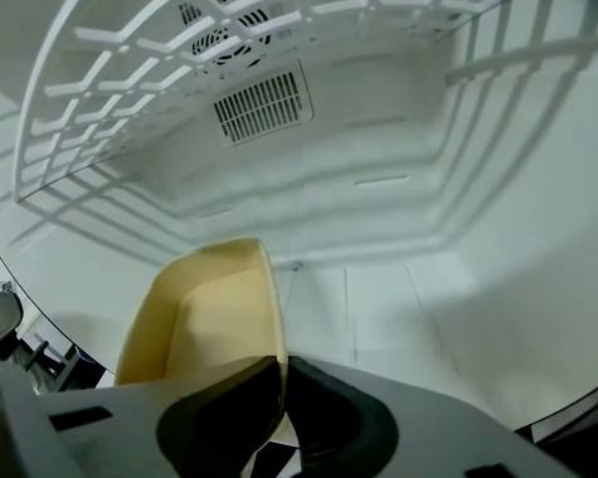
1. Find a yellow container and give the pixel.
205,315
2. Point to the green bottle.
No green bottle in view, so I can't say.
